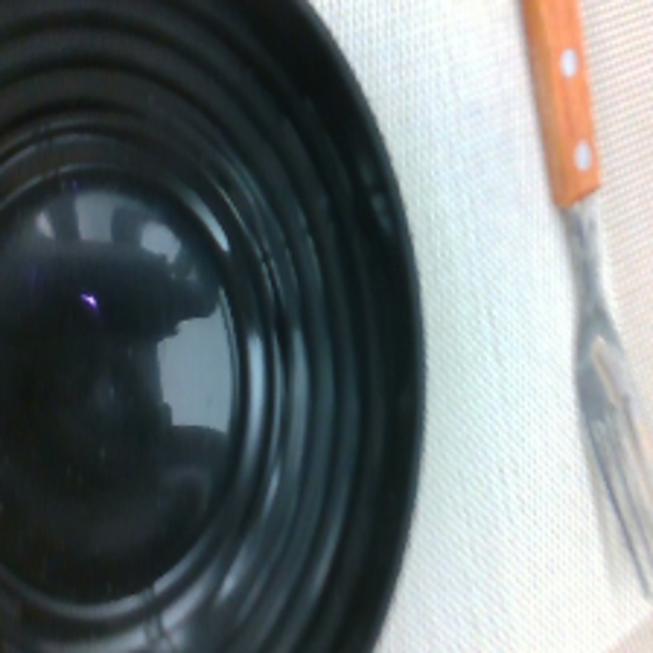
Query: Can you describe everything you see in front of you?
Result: A glossy black dish with ridged rings fills the left side of the view, and it looks empty apart from reflections. To its right is a metal fork with an orange-brown handle held by two rivets. Both are on a pale, woven-looking surface.
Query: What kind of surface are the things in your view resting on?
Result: A whitish, woven-textured mat or cloth.
Query: what is distance of point (438, 502) to the camera
(Unit: cm)
Result: approx. 22.3 cm
Query: the fork at (567, 132) further than 60 cm from cam
Write 1 for yes and 0 for no.
Result: 0
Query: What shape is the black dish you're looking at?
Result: It is rounded, with ridges running around it in rings.
Query: How far back from the lens is point (593, 619) in cm?
Result: approx. 24.8 cm
